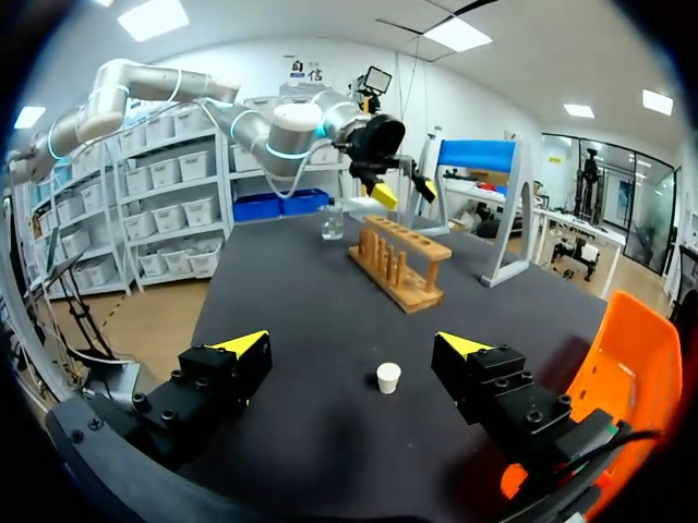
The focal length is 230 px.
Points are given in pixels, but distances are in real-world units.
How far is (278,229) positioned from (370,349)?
0.57 m

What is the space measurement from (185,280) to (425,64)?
13.250 feet

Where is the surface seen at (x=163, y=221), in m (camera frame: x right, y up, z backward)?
(-1.720, 0.299, -1.530)

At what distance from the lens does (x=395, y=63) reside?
219.1cm

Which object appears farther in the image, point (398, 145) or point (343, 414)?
point (398, 145)

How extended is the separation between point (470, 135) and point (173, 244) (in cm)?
428.8

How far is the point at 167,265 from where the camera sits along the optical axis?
1.73 m

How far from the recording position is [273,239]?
2.041 ft

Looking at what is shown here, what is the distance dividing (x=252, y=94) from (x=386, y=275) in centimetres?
252.7

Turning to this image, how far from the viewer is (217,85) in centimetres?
45.1

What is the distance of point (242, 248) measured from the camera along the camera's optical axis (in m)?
0.55

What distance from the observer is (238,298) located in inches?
13.53

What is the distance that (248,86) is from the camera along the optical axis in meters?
1.77

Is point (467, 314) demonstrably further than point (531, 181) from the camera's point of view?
No

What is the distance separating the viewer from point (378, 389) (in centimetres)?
19.5

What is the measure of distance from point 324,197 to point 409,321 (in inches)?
70.55

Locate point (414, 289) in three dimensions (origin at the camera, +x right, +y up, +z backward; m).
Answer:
(0.094, -0.053, -0.343)

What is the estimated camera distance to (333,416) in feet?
0.55

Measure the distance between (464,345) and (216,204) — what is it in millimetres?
2225

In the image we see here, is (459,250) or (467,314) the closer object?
(467,314)

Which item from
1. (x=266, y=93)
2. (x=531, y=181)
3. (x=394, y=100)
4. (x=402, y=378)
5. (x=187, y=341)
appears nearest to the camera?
(x=402, y=378)

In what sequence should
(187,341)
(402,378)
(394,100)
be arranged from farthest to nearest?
(394,100) > (187,341) > (402,378)

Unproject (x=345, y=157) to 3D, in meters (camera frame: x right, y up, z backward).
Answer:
(-0.094, 1.055, -2.336)
